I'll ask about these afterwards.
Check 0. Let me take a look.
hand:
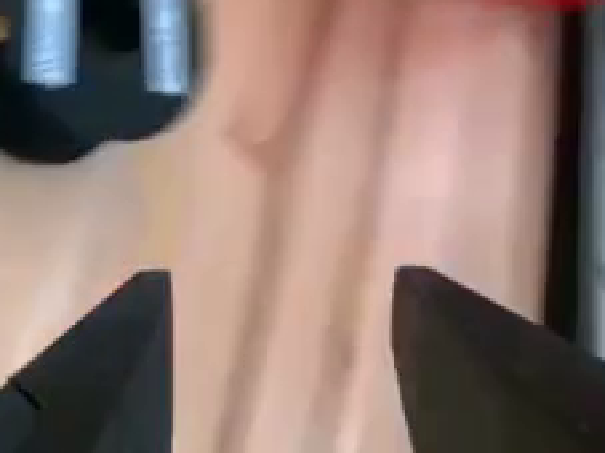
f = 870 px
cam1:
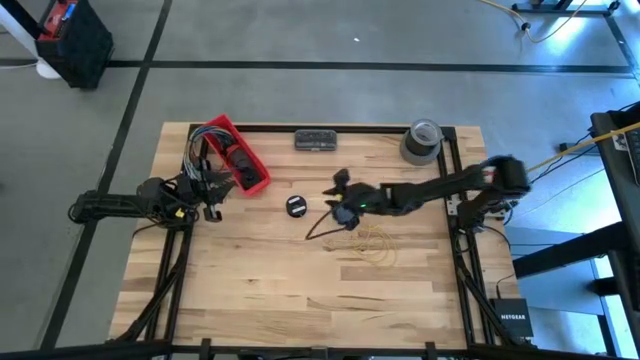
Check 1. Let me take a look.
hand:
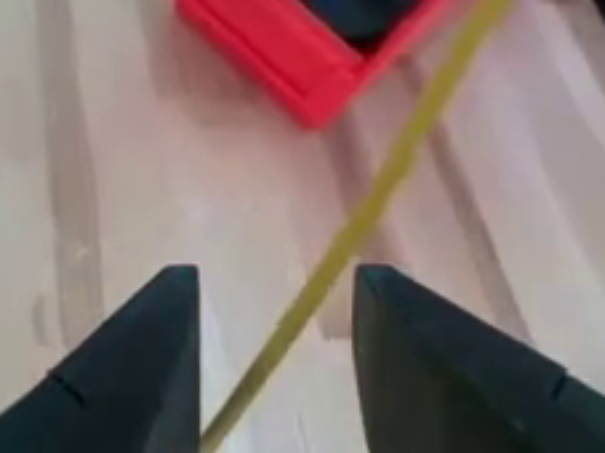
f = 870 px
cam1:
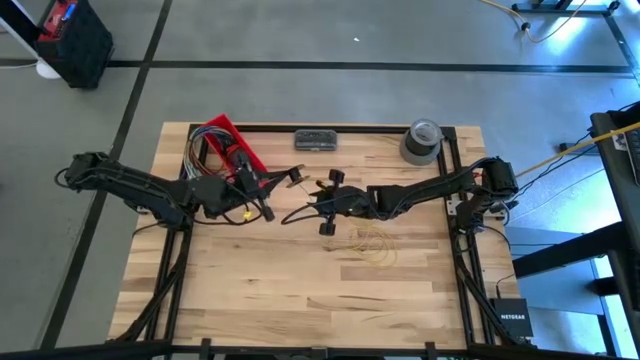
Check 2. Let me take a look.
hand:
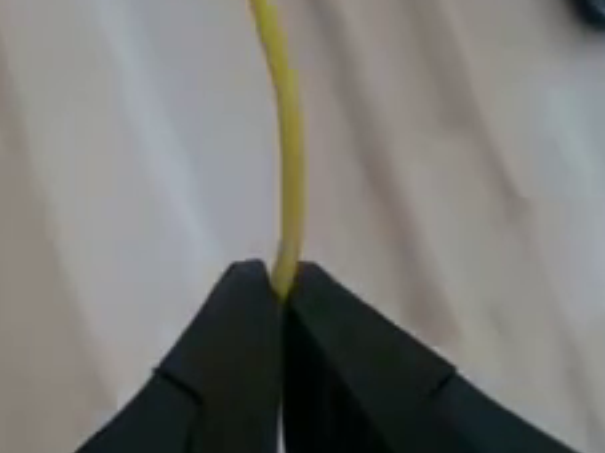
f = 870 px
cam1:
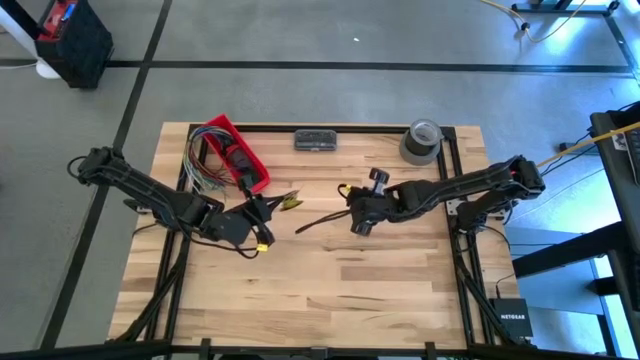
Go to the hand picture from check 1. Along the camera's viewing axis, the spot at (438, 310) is four inches out.
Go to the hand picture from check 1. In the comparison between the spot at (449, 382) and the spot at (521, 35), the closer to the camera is the spot at (449, 382).
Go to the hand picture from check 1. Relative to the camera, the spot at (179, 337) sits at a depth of three inches.
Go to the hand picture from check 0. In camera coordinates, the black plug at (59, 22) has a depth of eight inches.
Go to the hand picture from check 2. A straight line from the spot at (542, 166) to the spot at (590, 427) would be four inches long.
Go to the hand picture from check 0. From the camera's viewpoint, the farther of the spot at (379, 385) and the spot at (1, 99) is the spot at (379, 385).
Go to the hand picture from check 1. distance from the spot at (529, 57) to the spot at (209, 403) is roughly ten inches
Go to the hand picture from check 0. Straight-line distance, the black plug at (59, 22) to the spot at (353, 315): seven inches.
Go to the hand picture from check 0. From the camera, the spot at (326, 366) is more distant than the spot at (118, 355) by nine inches.
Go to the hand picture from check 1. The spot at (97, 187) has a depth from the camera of twelve inches.
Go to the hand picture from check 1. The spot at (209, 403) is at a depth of eleven inches.
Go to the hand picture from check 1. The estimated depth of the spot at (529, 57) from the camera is seventeen inches.
